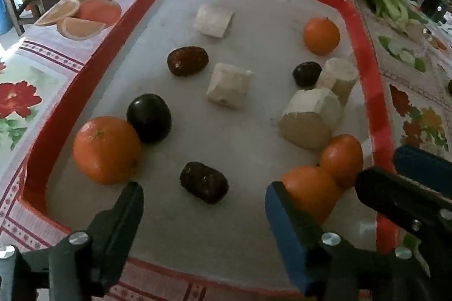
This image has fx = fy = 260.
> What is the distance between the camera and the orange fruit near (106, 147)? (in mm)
About 118 mm.
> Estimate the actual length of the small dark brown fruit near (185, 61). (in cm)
About 3.0 cm.
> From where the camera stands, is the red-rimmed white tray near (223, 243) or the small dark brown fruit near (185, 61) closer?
The red-rimmed white tray.
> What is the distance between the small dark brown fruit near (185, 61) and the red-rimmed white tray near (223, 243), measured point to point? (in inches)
About 4.6 in.
